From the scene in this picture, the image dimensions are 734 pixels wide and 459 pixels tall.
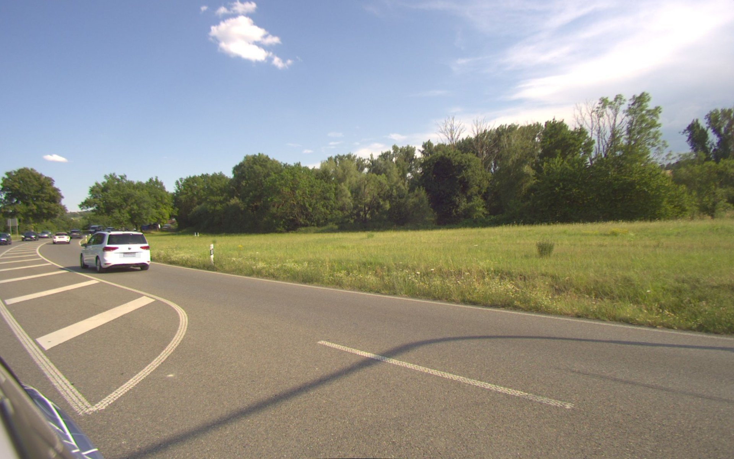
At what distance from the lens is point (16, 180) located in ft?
259

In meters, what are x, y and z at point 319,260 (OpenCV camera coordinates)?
(-1.52, 1.16, 13.94)

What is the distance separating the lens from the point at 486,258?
37.7 feet

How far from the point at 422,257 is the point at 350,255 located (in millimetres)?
3292

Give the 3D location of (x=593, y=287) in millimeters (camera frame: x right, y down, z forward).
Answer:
(4876, 1200, 8026)

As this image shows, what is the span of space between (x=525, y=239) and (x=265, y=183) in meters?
65.3

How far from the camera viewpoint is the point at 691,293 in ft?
22.6

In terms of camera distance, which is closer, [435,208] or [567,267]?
[567,267]

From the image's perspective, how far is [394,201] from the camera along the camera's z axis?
58903 mm

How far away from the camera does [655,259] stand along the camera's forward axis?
9.28 m

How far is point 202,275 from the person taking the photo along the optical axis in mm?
14385

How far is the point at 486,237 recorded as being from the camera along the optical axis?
1851cm

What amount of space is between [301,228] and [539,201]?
44.9m

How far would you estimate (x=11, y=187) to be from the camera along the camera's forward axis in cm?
7975

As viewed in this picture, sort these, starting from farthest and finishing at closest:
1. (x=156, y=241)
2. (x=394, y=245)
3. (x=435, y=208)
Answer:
(x=435, y=208) → (x=394, y=245) → (x=156, y=241)

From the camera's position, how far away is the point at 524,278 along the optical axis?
361 inches

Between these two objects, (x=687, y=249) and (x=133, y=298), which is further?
(x=687, y=249)

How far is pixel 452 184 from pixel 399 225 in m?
10.0

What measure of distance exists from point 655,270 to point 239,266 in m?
12.9

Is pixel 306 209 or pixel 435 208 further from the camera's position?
pixel 306 209

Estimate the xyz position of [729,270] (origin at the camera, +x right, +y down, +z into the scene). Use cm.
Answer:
(748, 83, 774)

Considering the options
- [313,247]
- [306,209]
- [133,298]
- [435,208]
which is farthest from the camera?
[306,209]

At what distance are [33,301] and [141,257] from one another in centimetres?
550
